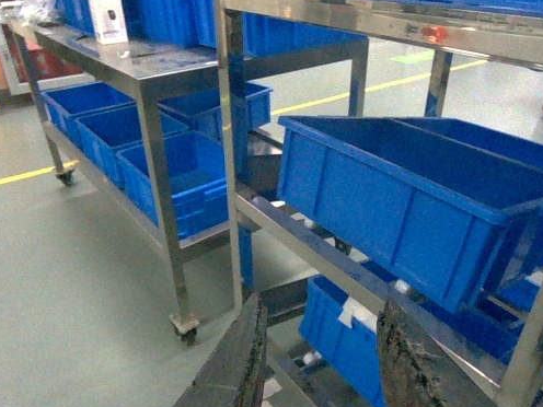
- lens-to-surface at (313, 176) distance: 82.5 cm
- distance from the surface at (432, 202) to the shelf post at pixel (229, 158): 45.6 cm
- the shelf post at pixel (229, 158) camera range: 93.3 cm
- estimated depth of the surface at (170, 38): 145.0 cm
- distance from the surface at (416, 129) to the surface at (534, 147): 36.3 cm
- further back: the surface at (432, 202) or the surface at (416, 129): The surface at (416, 129)
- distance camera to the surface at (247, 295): 112.7 cm
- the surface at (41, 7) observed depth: 182.9 cm
